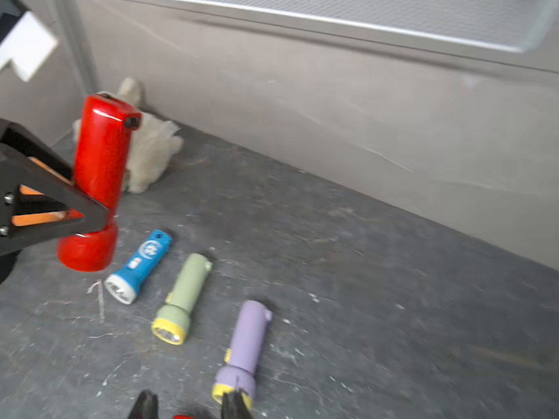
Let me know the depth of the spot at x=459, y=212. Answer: 568 mm
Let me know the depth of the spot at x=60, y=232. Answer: 188 mm
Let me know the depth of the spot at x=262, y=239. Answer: 536 mm
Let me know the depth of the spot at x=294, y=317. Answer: 463 mm
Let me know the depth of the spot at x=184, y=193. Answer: 583 mm
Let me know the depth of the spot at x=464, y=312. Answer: 499 mm
